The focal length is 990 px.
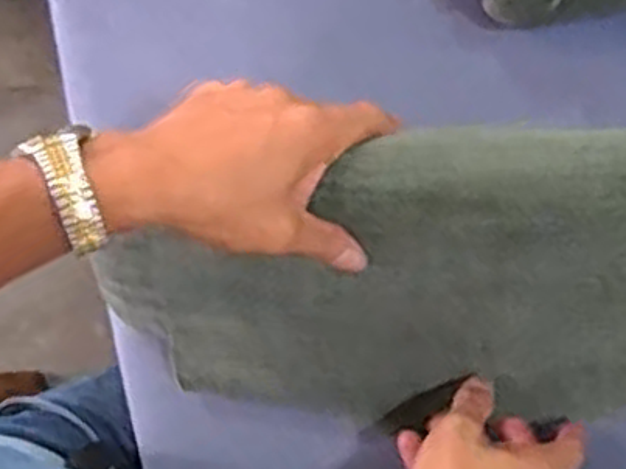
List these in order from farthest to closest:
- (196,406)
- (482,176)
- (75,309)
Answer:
(75,309)
(196,406)
(482,176)

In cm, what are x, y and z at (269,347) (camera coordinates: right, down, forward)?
(-2.6, 6.8, 60.7)

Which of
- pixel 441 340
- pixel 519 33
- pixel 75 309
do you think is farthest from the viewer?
pixel 75 309

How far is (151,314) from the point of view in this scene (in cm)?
62.5

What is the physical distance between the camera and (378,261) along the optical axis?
0.53 meters

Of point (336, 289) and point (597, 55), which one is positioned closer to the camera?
point (336, 289)

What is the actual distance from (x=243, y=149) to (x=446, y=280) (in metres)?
0.15

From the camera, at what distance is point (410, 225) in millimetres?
507

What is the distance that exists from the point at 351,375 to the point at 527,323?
115 mm

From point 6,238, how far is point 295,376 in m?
0.24

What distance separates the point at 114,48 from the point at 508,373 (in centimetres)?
38.3

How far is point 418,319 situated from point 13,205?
9.97 inches

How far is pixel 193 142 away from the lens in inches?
17.99

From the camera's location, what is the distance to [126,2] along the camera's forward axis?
769 mm

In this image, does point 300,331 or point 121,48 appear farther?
point 121,48

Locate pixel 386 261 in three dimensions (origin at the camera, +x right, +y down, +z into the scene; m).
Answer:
(0.039, 0.014, 0.532)

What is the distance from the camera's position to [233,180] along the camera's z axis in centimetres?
46.0

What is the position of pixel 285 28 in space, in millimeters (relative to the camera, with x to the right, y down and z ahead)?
(-22, -159, 757)

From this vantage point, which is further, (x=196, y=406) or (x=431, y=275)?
(x=196, y=406)

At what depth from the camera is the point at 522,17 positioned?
70.2 centimetres

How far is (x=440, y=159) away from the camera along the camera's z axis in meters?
0.48

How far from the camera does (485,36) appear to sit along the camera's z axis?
29.41 inches

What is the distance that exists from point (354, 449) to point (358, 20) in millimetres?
318
